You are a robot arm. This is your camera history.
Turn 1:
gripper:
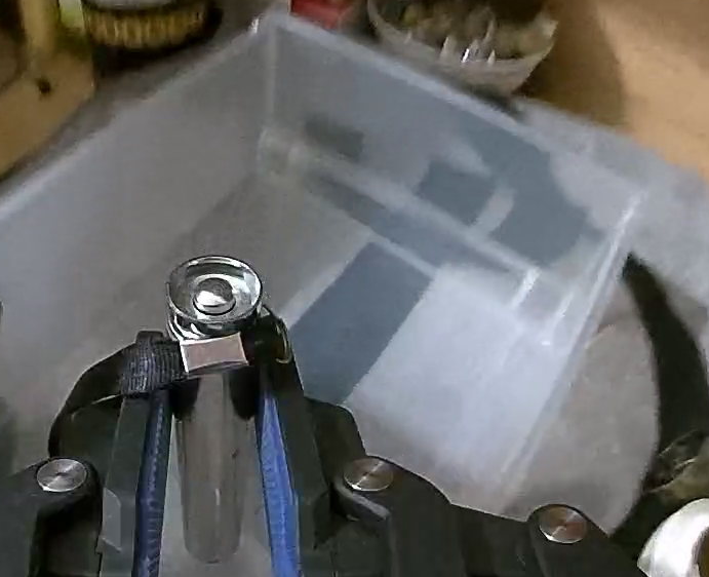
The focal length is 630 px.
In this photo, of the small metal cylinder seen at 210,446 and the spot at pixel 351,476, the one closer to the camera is the spot at pixel 351,476.
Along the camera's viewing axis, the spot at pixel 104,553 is 6.8 centimetres out.
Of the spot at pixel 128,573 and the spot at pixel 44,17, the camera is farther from the spot at pixel 44,17.
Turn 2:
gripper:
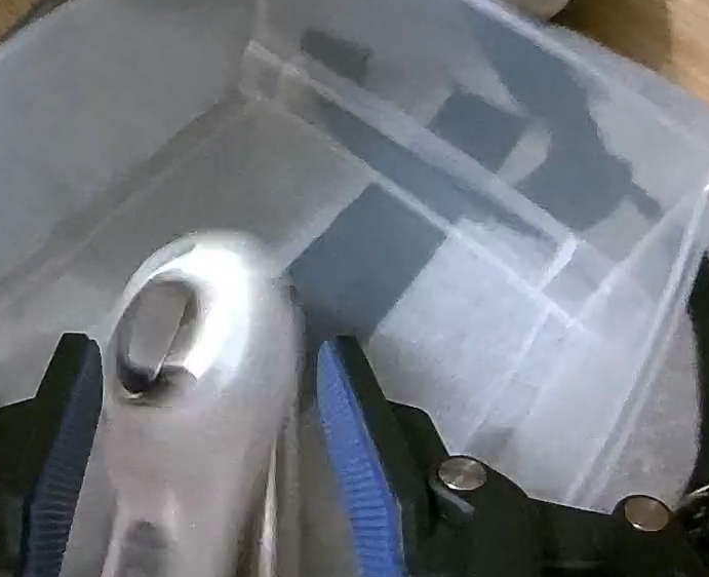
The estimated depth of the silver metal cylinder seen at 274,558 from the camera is 14.1 centimetres.
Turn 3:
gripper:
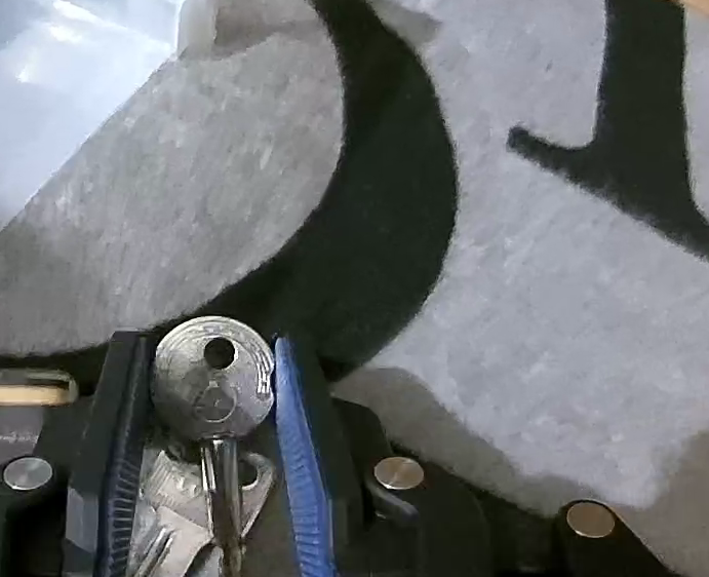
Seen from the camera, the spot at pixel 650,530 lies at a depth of 13.9 centimetres.
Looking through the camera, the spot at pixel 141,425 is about 9.9 centimetres away.
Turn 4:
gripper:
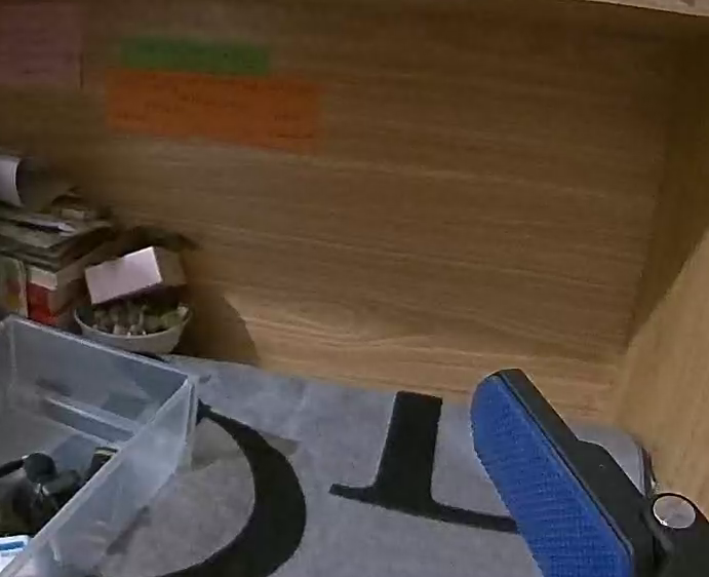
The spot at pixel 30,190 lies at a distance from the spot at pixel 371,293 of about 34.4 centimetres.
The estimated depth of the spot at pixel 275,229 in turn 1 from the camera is 26.7 centimetres.
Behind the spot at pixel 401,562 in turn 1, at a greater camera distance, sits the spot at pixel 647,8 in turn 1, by 25.4 centimetres.
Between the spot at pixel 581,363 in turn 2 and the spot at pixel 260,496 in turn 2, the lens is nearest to the spot at pixel 260,496 in turn 2.
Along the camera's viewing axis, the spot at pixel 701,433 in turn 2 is 19.3 centimetres out.
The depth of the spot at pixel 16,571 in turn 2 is 6.3 centimetres.
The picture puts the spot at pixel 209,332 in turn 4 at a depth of 62.5 centimetres.
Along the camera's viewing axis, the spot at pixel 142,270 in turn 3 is 14.8 centimetres out.
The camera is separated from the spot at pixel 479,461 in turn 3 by 14.1 centimetres.
